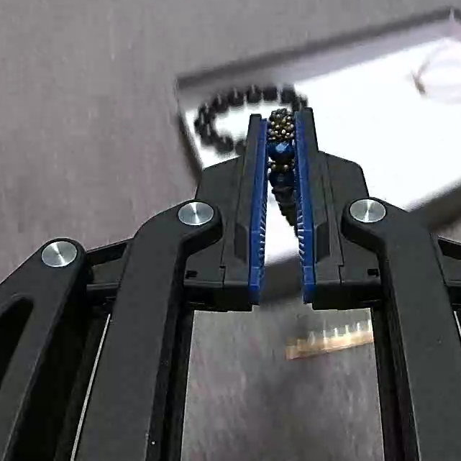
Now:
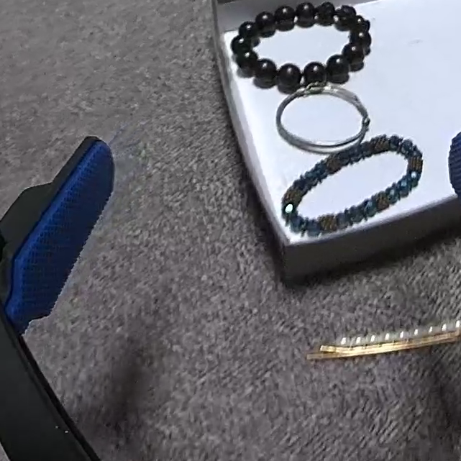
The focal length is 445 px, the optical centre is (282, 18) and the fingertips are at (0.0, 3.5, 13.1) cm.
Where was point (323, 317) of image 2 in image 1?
[295, 324]
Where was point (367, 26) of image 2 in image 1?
[305, 101]
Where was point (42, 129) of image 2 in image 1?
[36, 198]
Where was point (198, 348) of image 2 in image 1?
[199, 356]
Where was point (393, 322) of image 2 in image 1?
[351, 324]
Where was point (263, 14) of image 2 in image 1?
[217, 97]
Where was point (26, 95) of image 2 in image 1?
[17, 168]
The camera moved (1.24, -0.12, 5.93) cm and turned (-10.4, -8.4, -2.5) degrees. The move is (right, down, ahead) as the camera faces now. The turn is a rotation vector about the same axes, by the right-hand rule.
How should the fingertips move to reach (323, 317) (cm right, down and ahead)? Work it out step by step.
Same point in image 1: (295, 324)
Lens distortion: too large to triangulate
Depth by eye ≈ 14.7 cm
Right of the camera ≈ 1.6 cm
Down from the camera ≈ 11.9 cm
From the fingertips = (right, down, depth) - fingertips = (1.6, 11.9, 14.7) - (0.0, 3.5, 13.1) = (1.6, 8.4, 1.6) cm
If I closed now, would that point be between the fingertips? no
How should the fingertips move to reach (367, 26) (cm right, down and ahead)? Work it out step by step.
Same point in image 1: (305, 101)
Lens distortion: small
Without the rotation = (305, 101) rotated by (10.4, 8.4, 2.5) degrees = (369, 22)
Parallax in y = 22 - 26 = -4 px, too small to triangulate
Depth by eye ≈ 29.0 cm
Right of the camera = (x - centre x) × depth / focal length = (367 - 282) × 29.0 / 445 = 5.5 cm
Down from the camera = (y - centre y) × depth / focal length = (26 - 18) × 29.0 / 445 = 0.5 cm
From the fingertips = (right, down, depth) - fingertips = (5.5, 0.5, 29.0) - (0.0, 3.5, 13.1) = (5.5, -3.0, 15.9) cm
If I closed now, would that point be between the fingertips? no
